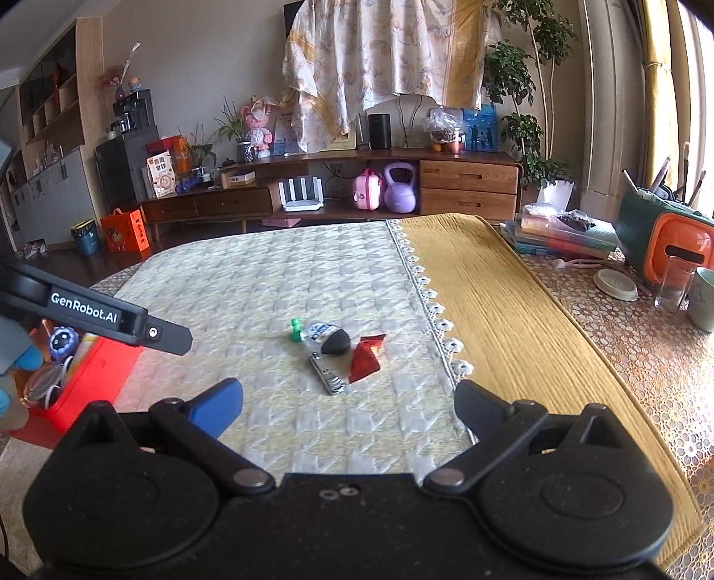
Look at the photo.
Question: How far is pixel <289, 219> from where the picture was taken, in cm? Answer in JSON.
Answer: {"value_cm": 205.9}

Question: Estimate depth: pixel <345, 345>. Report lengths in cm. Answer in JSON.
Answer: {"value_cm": 33.2}

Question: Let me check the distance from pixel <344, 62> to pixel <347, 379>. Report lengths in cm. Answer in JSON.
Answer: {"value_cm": 181.9}

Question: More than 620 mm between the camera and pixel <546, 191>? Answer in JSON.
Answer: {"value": true}

